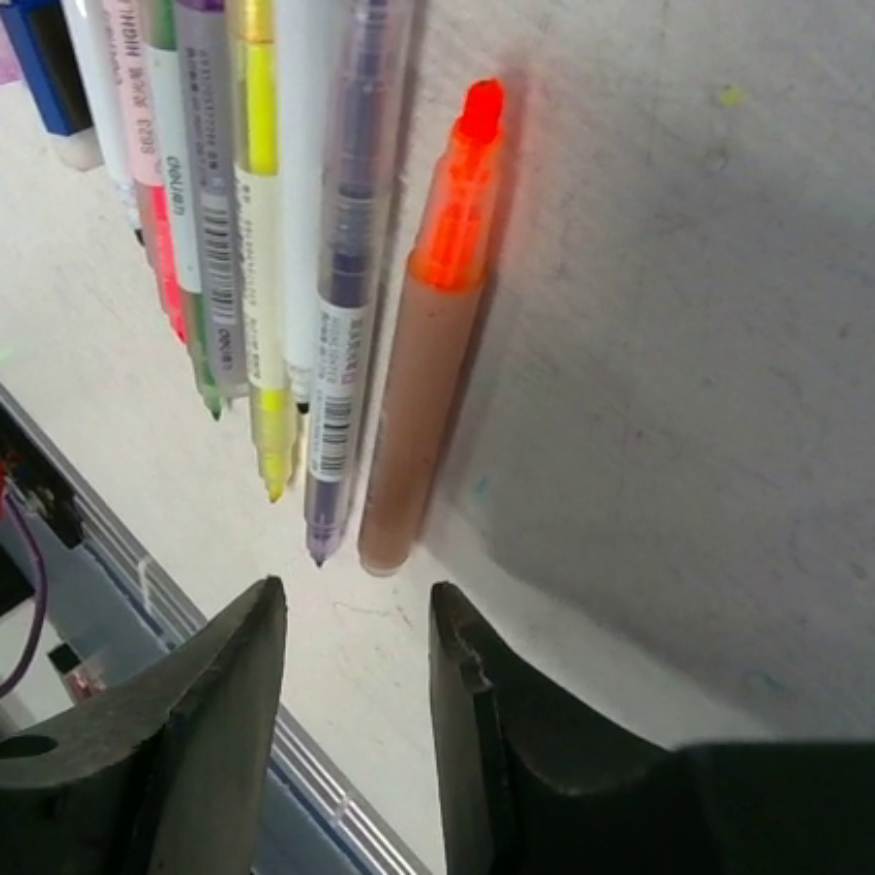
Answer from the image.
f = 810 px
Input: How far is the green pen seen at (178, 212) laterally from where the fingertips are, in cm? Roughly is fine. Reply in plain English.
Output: Taken left-right from the claw, the green pen seen at (178, 212) is located 3 centimeters left.
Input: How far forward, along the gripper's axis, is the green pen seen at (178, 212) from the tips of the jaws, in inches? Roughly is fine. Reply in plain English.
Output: Measured along the approach axis, the fingertips are short of the green pen seen at (178, 212) by 2 inches.
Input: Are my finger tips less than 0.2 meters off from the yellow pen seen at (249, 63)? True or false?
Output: True.
